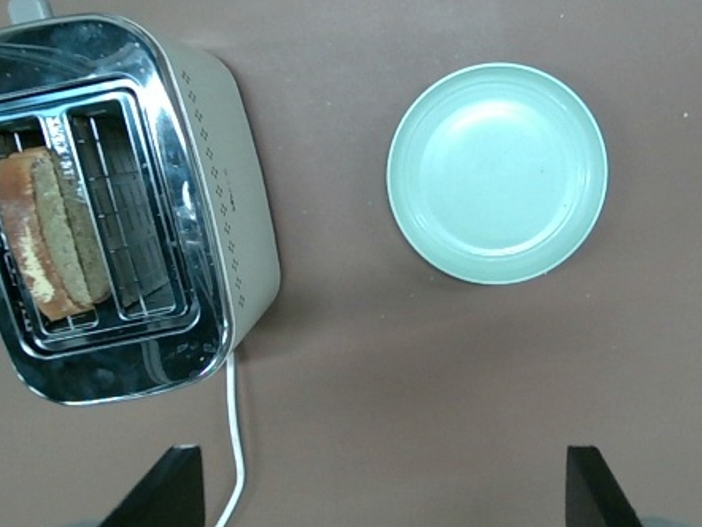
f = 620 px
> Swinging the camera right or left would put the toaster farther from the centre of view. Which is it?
right
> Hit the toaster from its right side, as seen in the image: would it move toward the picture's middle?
no
